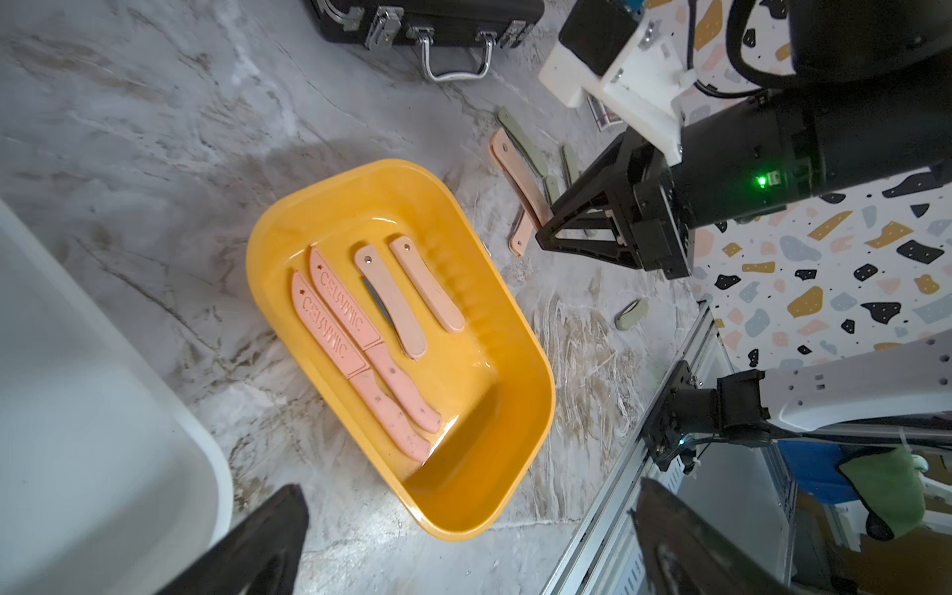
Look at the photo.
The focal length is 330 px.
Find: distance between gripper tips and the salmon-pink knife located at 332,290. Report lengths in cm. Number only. 20.3
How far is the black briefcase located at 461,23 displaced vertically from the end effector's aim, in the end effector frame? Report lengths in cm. 18.0 up
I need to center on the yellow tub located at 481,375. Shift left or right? right
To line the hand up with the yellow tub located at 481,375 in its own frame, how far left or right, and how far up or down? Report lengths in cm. 1.1 right / 11.7 down
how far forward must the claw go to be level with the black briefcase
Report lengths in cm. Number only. 37.8
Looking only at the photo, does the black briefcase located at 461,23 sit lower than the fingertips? no
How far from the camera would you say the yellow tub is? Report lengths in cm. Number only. 33.2
